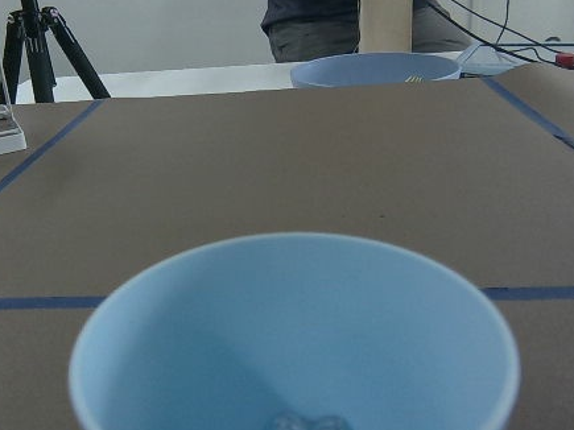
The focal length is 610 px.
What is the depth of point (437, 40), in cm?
140.7
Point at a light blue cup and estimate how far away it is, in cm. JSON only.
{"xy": [239, 331], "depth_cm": 14.4}
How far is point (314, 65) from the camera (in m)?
0.791
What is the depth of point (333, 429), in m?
0.147
